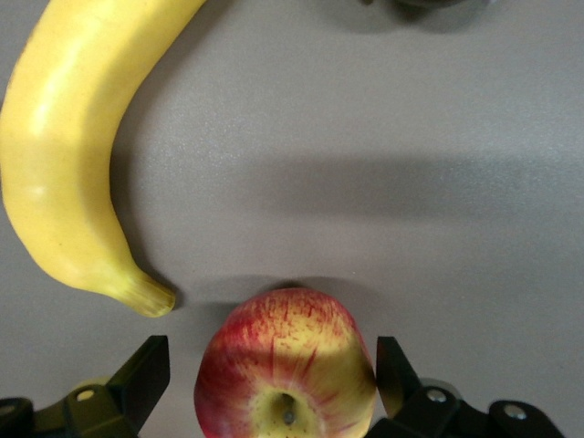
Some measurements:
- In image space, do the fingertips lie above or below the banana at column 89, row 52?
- The fingertips appear below the banana at column 89, row 52 in the image.
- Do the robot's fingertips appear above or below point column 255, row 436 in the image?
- In the image, the robot's fingertips are above point column 255, row 436.
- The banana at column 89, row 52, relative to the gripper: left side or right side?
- I'd say left.
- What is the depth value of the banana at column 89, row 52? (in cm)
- 13.6 cm, roughly.
